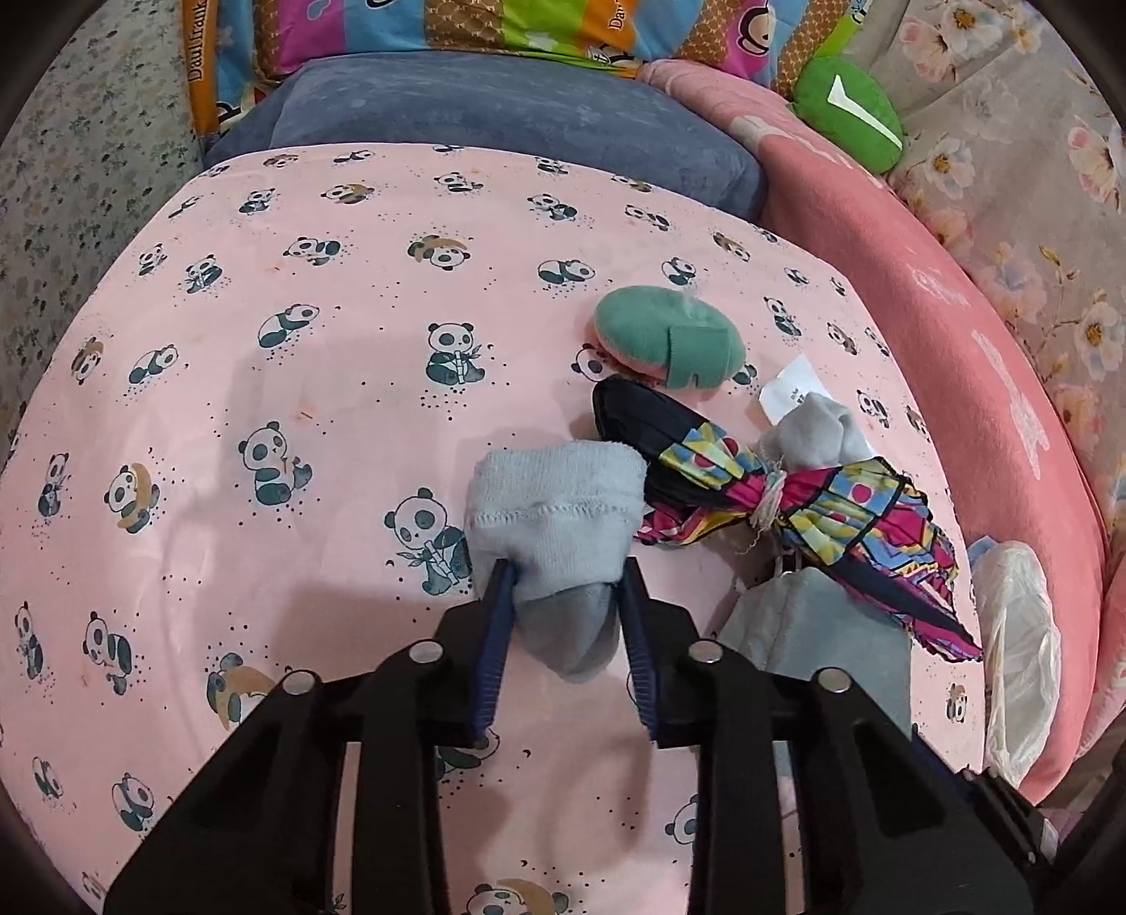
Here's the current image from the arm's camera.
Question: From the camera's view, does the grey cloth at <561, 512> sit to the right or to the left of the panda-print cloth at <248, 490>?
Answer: right

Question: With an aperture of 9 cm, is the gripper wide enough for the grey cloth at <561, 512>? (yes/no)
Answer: Yes

